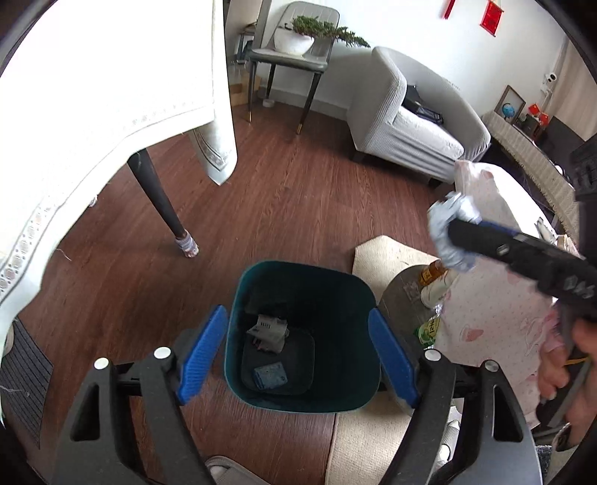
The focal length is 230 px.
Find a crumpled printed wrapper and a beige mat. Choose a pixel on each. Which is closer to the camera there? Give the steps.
Crumpled printed wrapper: pixel (269, 332), depth ≈ 53.1 cm
Beige mat: pixel (384, 254), depth ≈ 80.7 cm
Comparison: 53.1 < 80.7
Closer to the camera: crumpled printed wrapper
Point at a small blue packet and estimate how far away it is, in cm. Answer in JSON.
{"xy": [269, 376], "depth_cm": 48.5}
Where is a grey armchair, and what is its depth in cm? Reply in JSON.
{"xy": [407, 123], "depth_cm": 86.8}
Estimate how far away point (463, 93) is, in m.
1.052
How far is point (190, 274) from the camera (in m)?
0.611
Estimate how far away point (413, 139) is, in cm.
92.1
